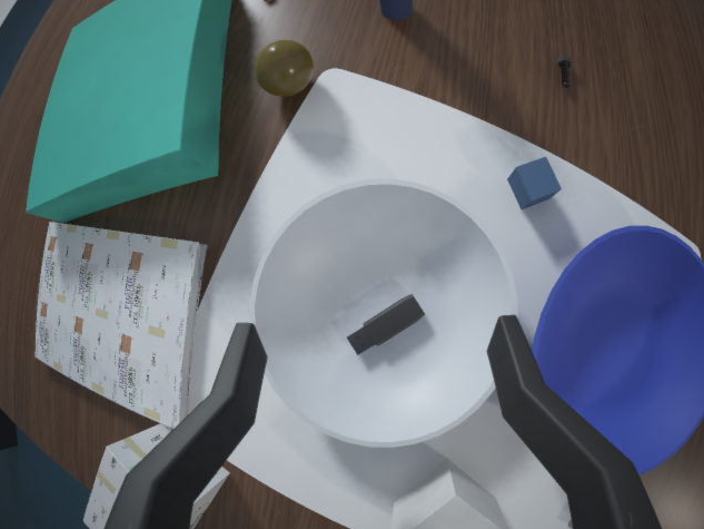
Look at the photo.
distance camera to the point at 383,76 - 22 cm
distance camera to the bowl at 358,280 - 20 cm
distance camera to the ball at 284,68 - 20 cm
distance camera to the cube at 533,183 - 18 cm
distance camera to the block at 447,505 - 14 cm
distance camera to the book at 121,315 - 22 cm
the point at 275,329 z-depth - 19 cm
